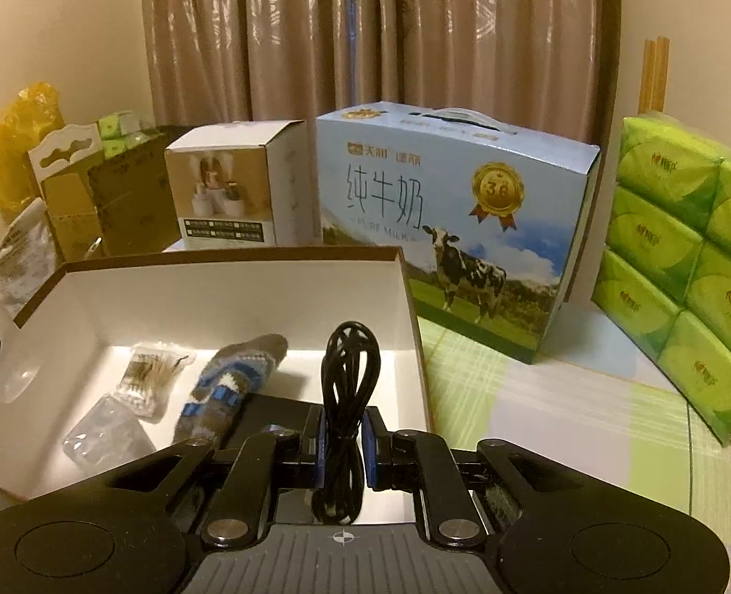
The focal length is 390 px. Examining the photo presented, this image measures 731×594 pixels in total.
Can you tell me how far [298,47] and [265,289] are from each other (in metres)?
1.223

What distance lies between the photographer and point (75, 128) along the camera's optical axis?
1.040m

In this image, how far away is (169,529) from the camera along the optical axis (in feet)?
0.162

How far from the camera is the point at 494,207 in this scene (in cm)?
31.5

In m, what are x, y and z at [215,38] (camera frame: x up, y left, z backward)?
(0.994, 0.548, -1.180)

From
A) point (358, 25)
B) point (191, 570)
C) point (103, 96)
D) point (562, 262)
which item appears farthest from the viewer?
point (103, 96)

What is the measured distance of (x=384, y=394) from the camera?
33.9 cm

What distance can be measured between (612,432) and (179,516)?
36.1 centimetres

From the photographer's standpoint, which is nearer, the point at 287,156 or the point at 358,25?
the point at 287,156

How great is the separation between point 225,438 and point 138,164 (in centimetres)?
108.9

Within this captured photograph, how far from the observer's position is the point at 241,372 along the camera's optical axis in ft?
0.919

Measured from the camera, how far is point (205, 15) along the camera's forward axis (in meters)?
1.182

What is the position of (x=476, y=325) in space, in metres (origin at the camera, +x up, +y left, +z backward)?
(-0.028, -0.112, -0.387)

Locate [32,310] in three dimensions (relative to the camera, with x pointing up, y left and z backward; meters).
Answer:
(-0.007, 0.303, -0.266)

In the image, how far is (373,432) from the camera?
0.102m

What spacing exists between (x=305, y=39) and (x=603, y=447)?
137.6 cm

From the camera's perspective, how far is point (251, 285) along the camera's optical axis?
0.335 metres

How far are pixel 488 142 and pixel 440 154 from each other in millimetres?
44

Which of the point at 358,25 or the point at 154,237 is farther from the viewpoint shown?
the point at 154,237

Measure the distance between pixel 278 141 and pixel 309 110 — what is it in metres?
1.038

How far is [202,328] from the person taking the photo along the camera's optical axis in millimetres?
362

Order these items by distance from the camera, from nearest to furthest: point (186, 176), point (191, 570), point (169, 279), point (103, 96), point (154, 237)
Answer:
point (191, 570) → point (169, 279) → point (186, 176) → point (154, 237) → point (103, 96)

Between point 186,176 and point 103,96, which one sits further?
point 103,96
